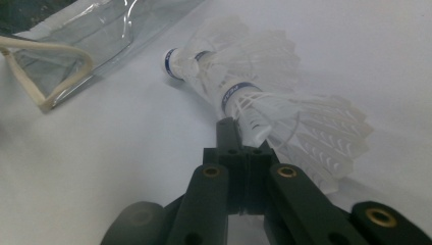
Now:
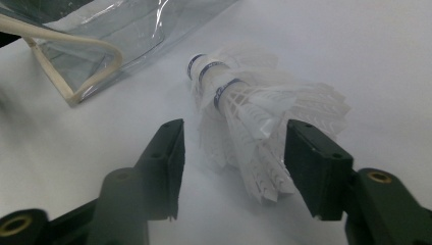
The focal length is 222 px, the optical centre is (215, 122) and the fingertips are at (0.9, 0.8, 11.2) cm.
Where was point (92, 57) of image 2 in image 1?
[64, 62]
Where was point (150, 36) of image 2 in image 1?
[120, 39]
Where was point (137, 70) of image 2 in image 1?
[109, 73]
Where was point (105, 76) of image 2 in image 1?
[77, 80]
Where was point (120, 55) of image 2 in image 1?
[91, 59]
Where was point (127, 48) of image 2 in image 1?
[98, 52]
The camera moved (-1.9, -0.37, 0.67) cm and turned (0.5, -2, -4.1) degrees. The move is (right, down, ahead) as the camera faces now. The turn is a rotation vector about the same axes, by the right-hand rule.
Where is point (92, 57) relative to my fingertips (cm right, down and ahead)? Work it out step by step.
In image 1: (64, 62)
Lens distortion: small, but the parallax is too slight for a reliable depth
Estimated depth ~ 25.4 cm
Right of the camera = (x - centre x) * depth / focal length = (92 - 215) * 25.4 / 222 = -14.1 cm
Down from the camera = (y - centre y) * depth / focal length = (57 - 122) * 25.4 / 222 = -7.4 cm
From the fingertips = (right, down, depth) - fingertips = (-14.1, -7.4, 25.4) - (0.9, 0.8, 11.2) = (-15.0, -8.2, 14.2) cm
If I closed now, would that point be between the fingertips? no
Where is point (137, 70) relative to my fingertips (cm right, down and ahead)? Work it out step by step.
In image 1: (109, 73)
Lens distortion: small
Without the rotation = (109, 73) rotated by (-0.5, 2, 4.1) degrees = (122, 69)
Parallax in x = 122 - 137 = -15 px
Pixels from centre = 122 - 215 = -93 px
Depth = (focal length * move right - pixels from centre * move ahead) / parallax = (222 * (-1.9) - (-93) * 0.67) / (-15) = (-421.8 - (-62.31)) / (-15) = -359.49 / (-15) = 24.0 cm
Right of the camera = (x - centre x) * depth / focal length = (137 - 215) * 24.0 / 222 = -8.4 cm
Down from the camera = (y - centre y) * depth / focal length = (70 - 122) * 24.0 / 222 = -5.6 cm
From the fingertips = (right, down, depth) - fingertips = (-8.4, -5.6, 24.0) - (0.9, 0.8, 11.2) = (-9.3, -6.4, 12.8) cm
If I closed now, would that point be between the fingertips? no
